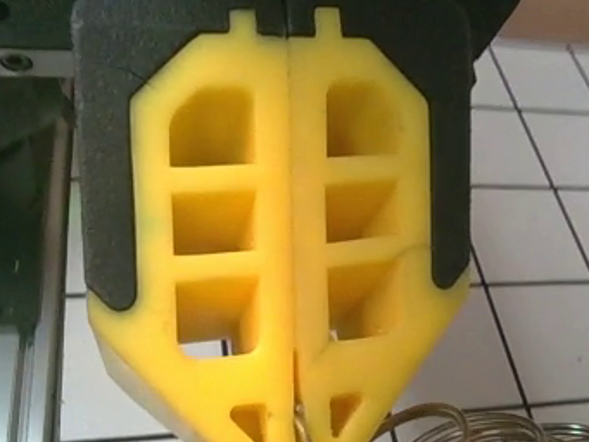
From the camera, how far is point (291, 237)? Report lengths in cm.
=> roughly 8.8 cm
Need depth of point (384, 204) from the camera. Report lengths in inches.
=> roughly 3.7 in
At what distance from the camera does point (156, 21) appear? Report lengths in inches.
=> roughly 3.4 in
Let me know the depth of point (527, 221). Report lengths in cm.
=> roughly 56.0 cm
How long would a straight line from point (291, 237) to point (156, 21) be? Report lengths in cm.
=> roughly 3.1 cm
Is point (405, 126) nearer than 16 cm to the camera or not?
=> yes
